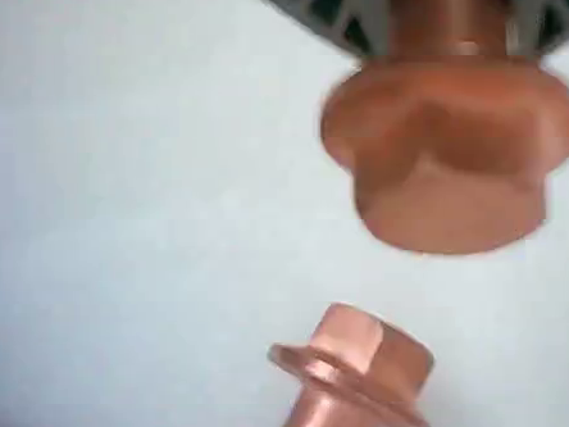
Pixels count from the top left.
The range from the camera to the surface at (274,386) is 8.4 inches.
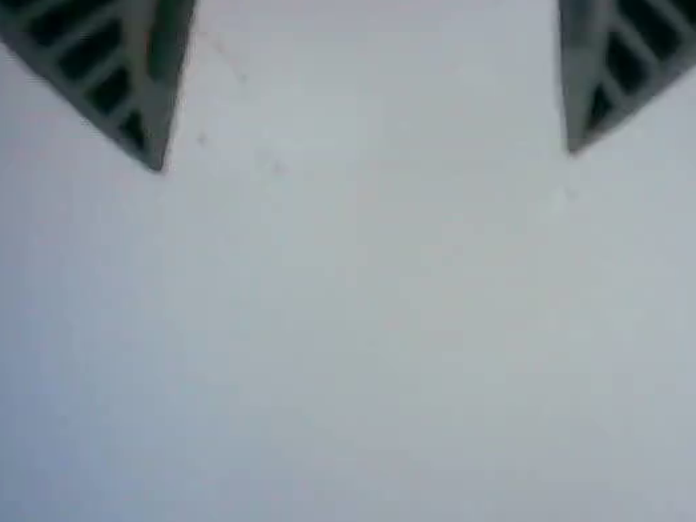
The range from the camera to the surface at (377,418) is 8.5 inches.
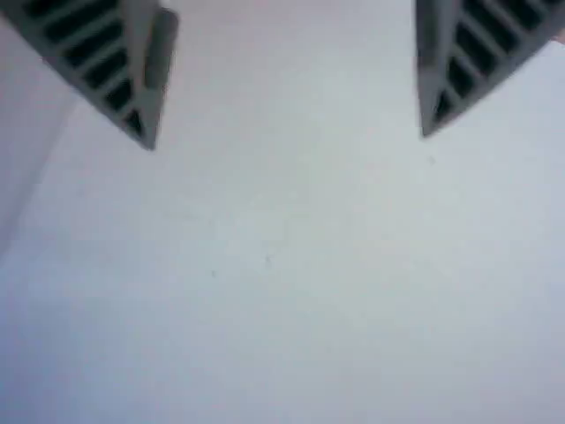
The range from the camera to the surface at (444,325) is 8.6 inches.
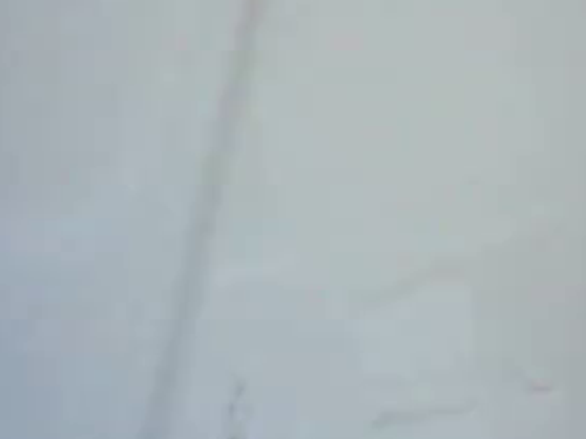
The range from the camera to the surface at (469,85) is 8.3 inches.
